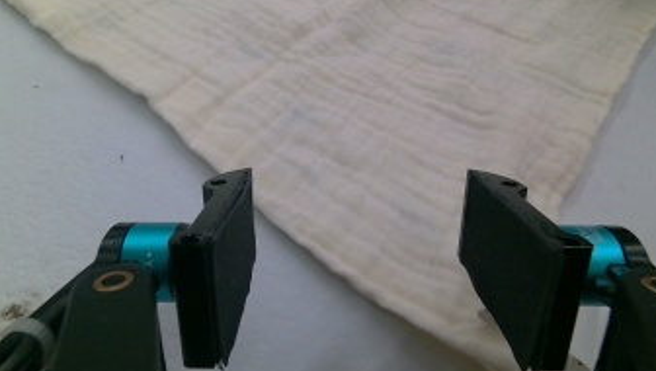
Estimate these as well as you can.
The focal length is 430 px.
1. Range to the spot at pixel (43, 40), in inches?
7.7
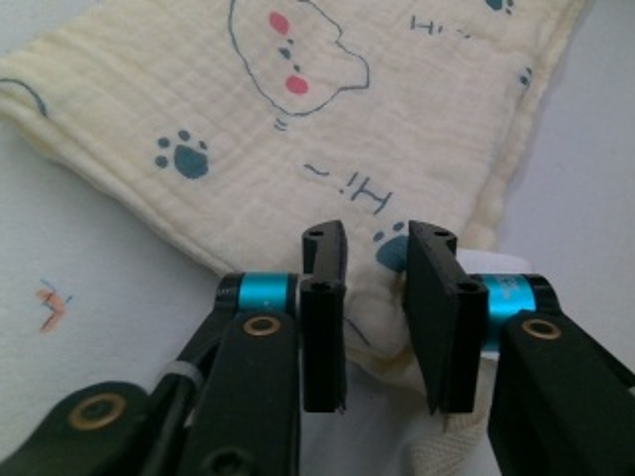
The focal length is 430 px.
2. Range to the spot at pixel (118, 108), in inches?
4.0
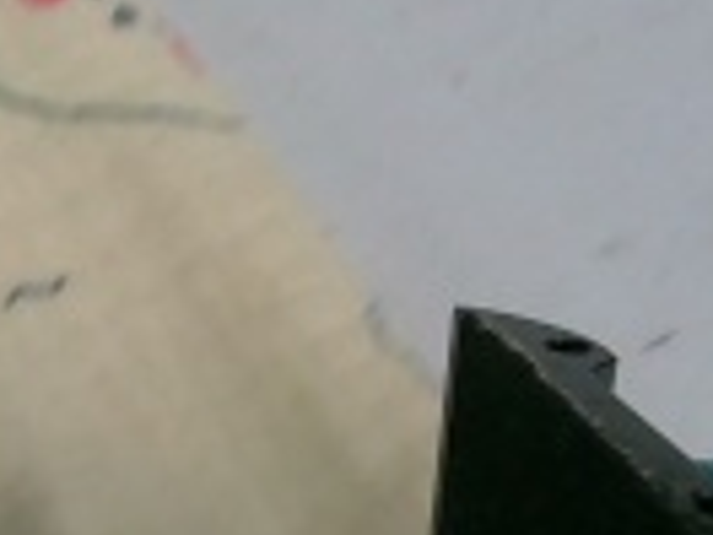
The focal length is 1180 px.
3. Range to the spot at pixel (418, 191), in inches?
6.7
